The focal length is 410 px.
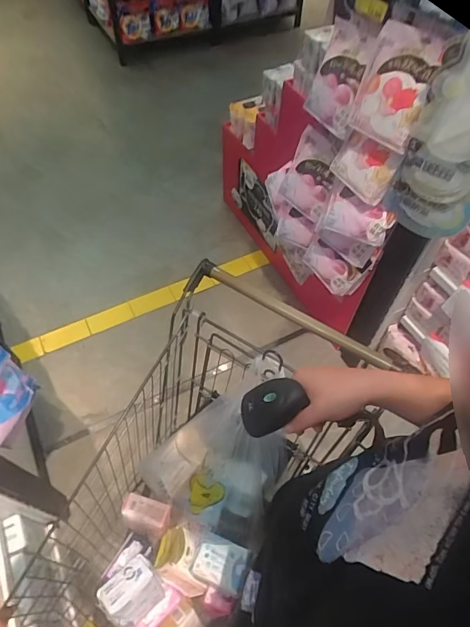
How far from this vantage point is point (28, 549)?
1143 mm

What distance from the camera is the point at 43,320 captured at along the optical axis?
2.049 metres

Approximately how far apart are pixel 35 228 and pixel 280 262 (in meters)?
1.308

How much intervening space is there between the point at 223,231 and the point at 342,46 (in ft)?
4.148

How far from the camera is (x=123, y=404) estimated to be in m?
1.803

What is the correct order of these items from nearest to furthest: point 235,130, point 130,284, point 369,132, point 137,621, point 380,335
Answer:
1. point 137,621
2. point 369,132
3. point 380,335
4. point 235,130
5. point 130,284

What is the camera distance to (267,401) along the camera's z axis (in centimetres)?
53.5

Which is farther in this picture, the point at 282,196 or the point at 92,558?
the point at 282,196

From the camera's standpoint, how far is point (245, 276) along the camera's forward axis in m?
2.140

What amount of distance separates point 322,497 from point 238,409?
0.421m

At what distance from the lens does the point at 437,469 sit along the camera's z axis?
320mm

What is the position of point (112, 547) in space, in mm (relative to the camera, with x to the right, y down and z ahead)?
(-335, 640, 1126)

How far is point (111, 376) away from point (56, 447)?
36.1 centimetres

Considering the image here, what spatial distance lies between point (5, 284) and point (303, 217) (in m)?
1.527

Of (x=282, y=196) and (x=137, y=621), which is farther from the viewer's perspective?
(x=282, y=196)

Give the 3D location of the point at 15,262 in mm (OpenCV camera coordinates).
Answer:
(-1120, -261, 2094)

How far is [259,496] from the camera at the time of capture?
99.5 cm

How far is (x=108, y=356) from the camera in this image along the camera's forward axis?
6.196 ft

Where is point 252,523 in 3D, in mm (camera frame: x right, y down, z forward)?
(43, 506, 990)

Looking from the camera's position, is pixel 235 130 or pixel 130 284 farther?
pixel 130 284

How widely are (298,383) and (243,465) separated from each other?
1.714 feet

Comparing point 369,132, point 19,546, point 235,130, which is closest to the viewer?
point 369,132

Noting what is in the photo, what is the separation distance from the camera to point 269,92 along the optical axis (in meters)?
1.641
